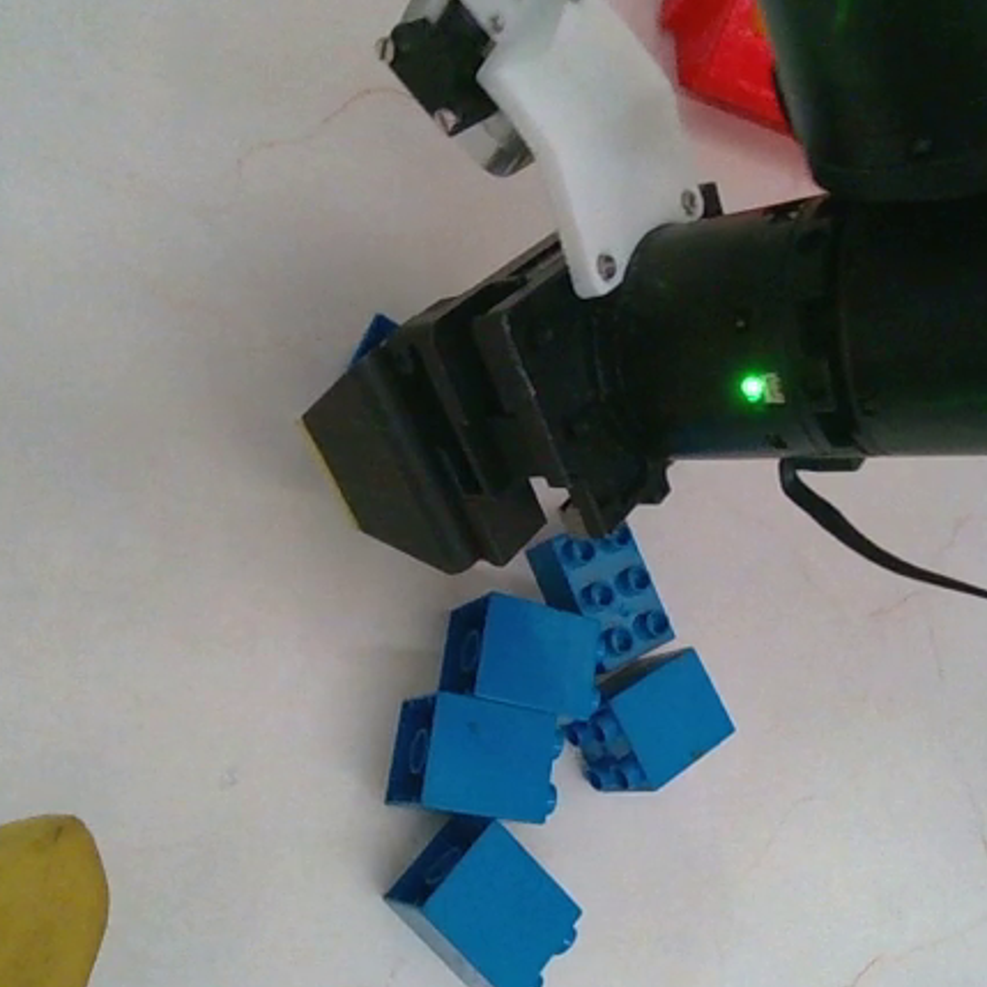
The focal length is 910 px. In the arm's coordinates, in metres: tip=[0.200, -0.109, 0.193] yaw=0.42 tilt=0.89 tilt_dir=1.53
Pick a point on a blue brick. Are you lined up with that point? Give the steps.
Blue brick: pixel (477, 898)
Going straight down, the gripper lands at: (232, 836)
Gap right in the image ~ 0.061 m
Gap up in the image ~ -0.016 m
Image right, in the arm's axes = (cos(yaw), sin(yaw)) = (cos(0.42), sin(0.42)) = (0.913, 0.408)
Image up, in the arm's axes = (-sin(yaw), cos(yaw)) = (-0.408, 0.913)
Move = gap right * image right + gap up * image up = 0.061 * (0.913, 0.408) + (-0.016) * (-0.408, 0.913) = (0.062, 0.010) m
New position = tip + move = (0.200, -0.109) + (0.062, 0.010) = (0.262, -0.099) m
Distance to move = sqrt(0.062**2 + 0.010**2) = 0.063 m
Lined up (within 0.02 m)? 0.063 >= 0.02, so no
